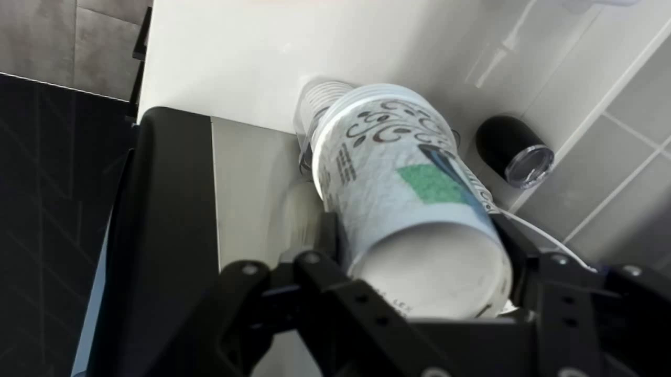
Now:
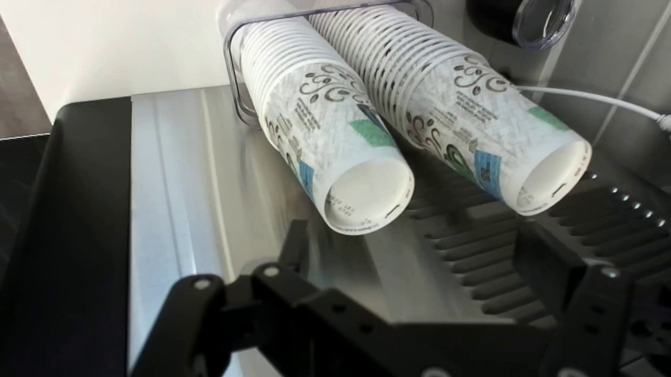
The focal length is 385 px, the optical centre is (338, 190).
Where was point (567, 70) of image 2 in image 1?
[532, 208]
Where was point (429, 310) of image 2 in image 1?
hidden
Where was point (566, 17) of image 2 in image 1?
[542, 173]
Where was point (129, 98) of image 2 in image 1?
[208, 118]
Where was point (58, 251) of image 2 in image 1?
[163, 236]
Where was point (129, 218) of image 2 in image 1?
[214, 226]
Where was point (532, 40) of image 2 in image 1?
[517, 179]
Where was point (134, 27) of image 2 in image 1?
[240, 71]
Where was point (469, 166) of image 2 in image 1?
hidden
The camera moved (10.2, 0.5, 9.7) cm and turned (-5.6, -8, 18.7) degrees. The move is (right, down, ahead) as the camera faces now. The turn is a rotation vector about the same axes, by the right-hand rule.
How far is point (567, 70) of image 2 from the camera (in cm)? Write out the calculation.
Match in image 1: (532, 208)
Lens distortion: small
Without the rotation = (532, 208) rotated by (5.6, 8, -18.7) degrees = (595, 92)
Shift in x = 595 - 567 = 28 px
Pixels from centre = 595 - 338 = 257 px
Depth = (focal length * move right - pixels from centre * move ahead) / shift = (385 * 10.2 - 257 * 9.7) / 28 = (3927 - 2492.9) / 28 = 1434.1 / 28 = 51.2 cm
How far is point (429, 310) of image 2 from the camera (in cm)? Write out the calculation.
Match in image 1: hidden, so can't triangulate
Estimated depth ≈ 25.4 cm
